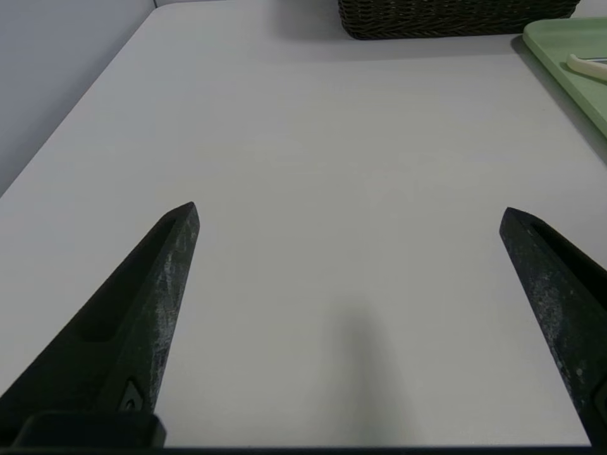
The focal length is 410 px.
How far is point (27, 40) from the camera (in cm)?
33.3
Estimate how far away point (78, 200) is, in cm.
27.6
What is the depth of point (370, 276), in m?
0.219
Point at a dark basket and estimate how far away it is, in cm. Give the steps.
Position in the image: (377, 19)
Edge pixels: (341, 19), (542, 19)
Size in pixels = 542 - 341 = 201 px
Actual size ~ 20.7 cm
Distance = focal length * actual size / size in pixels = 410 * 20.7 / 201 = 42.2 cm
